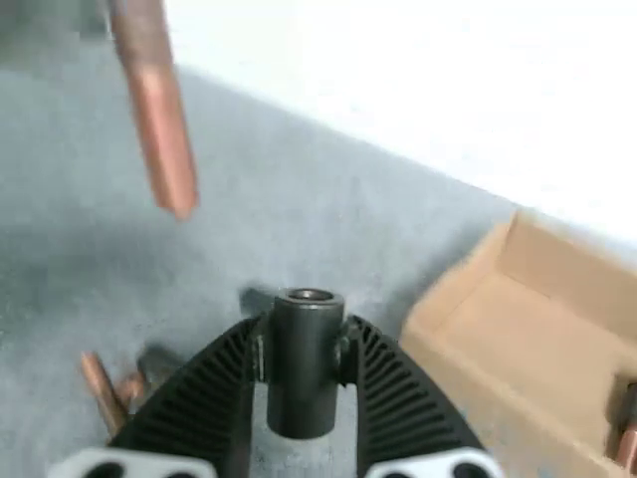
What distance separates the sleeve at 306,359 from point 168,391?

roughly 3.6 cm

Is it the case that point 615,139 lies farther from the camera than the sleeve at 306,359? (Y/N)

Y

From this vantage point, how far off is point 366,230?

roughly 38.6 cm

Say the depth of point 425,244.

roughly 38.1 cm

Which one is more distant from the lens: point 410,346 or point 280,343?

point 410,346

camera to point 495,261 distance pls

roughly 34.9 cm

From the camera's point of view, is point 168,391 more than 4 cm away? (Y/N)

Y

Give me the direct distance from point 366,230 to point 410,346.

roughly 15.4 cm

